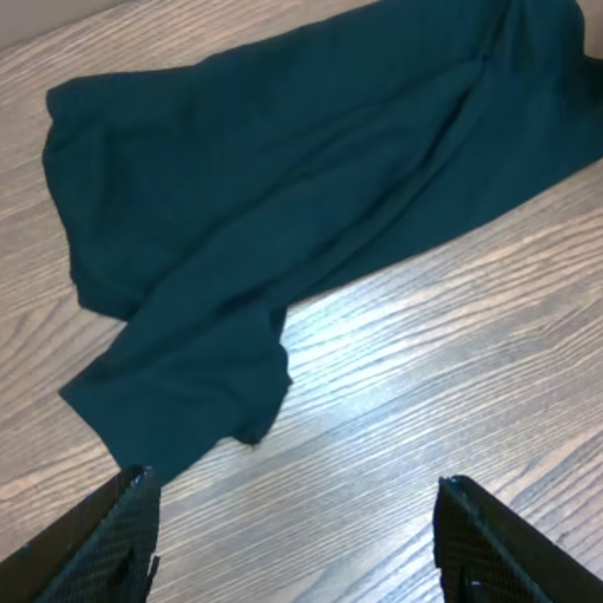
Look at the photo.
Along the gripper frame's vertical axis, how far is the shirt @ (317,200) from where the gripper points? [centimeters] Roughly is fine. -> Down 6 cm.
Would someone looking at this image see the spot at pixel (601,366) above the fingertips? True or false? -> True.
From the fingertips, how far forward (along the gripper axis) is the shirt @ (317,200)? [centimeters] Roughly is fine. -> 39 cm.
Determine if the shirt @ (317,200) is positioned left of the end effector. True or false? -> False.
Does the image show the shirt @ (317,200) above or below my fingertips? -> Above.
